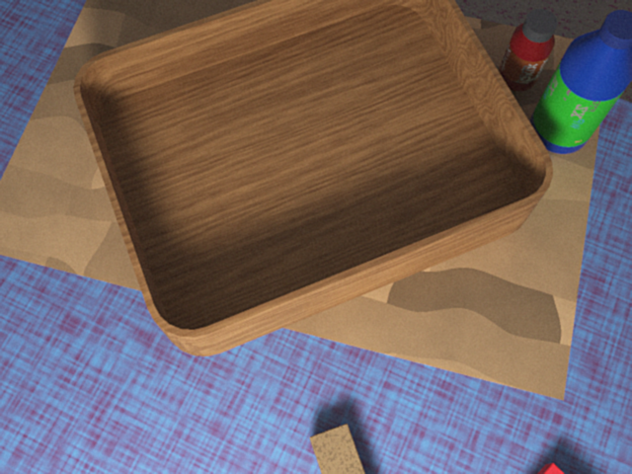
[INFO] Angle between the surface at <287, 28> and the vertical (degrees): 0°
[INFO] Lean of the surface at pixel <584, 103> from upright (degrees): 0°
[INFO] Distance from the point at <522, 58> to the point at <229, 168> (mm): 312 mm
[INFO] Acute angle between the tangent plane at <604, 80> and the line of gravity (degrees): 29°
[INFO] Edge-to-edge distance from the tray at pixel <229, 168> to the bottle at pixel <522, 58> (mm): 37 mm
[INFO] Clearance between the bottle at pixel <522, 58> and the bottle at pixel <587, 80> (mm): 22 mm
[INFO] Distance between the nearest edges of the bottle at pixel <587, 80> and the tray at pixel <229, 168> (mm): 36 mm
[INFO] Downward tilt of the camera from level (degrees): 68°
